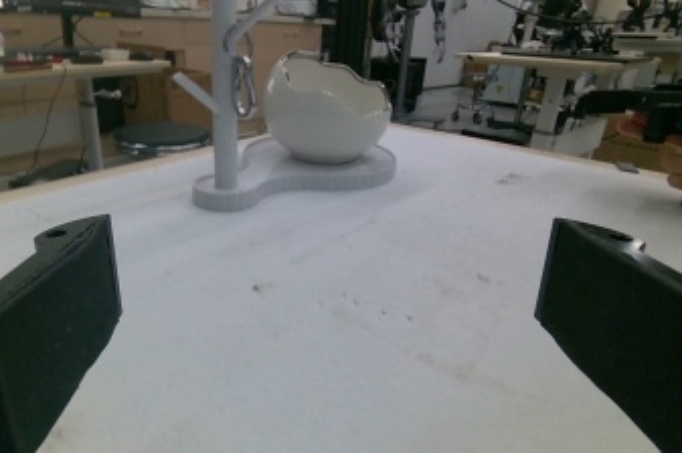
The estimated width of the white eggshell-shaped bowl is 11.8 cm.
Seen from the camera, the white eggshell-shaped bowl lies at a depth of 40.4 cm.
